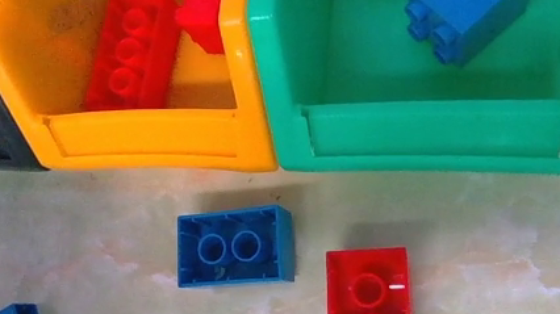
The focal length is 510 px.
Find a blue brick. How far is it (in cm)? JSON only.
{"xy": [235, 246], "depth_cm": 22.1}
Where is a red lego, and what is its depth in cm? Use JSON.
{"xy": [370, 313], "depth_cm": 20.1}
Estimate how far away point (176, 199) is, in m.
0.258
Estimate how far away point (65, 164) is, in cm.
24.2
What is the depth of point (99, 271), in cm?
26.3
